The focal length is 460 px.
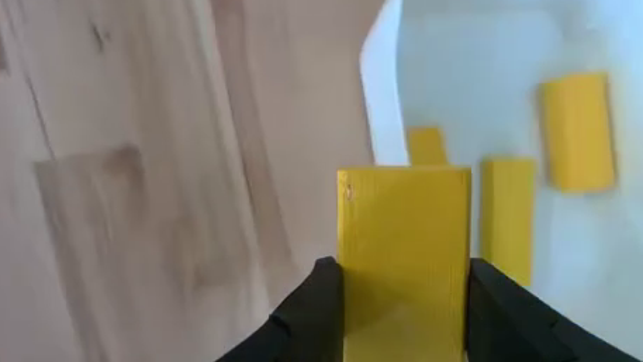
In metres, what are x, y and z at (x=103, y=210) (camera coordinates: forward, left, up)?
(0.226, 0.103, -0.014)

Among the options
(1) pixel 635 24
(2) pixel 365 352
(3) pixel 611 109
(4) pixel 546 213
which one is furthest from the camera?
(4) pixel 546 213

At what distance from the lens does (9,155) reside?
0.715ft

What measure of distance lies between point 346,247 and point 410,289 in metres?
0.02

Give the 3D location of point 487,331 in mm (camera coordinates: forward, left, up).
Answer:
(80, -31, -28)

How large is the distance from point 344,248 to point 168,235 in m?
0.16

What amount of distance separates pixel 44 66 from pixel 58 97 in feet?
0.05

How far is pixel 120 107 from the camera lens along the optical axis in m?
0.23

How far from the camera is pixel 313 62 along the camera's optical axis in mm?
242

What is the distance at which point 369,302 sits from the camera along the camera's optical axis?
0.316 ft

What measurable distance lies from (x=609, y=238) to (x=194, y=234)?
0.23m

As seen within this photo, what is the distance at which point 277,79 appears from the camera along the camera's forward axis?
23.9cm

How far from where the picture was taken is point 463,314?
0.09 meters

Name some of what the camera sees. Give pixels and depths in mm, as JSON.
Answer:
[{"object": "yellow block", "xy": [401, 302], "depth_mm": 95}]

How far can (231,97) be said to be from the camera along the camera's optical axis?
235 mm

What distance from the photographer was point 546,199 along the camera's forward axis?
0.26m

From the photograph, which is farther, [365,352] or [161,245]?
[161,245]

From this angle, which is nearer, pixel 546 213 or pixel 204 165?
pixel 204 165
